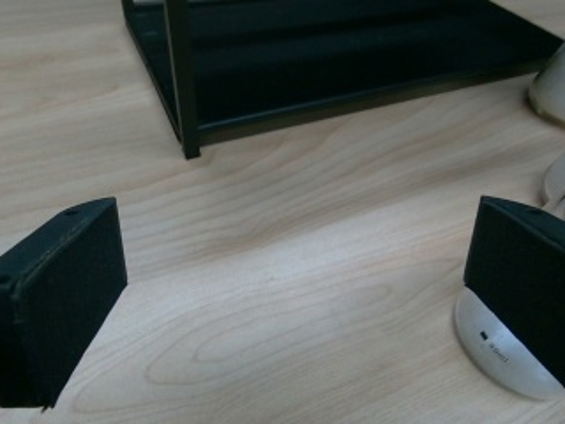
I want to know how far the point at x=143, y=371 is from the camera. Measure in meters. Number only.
0.146
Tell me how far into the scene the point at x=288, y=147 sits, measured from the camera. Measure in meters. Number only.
0.243
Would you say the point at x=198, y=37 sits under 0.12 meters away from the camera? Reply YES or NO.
NO
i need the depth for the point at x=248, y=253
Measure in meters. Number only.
0.188
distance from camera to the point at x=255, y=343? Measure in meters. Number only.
0.159
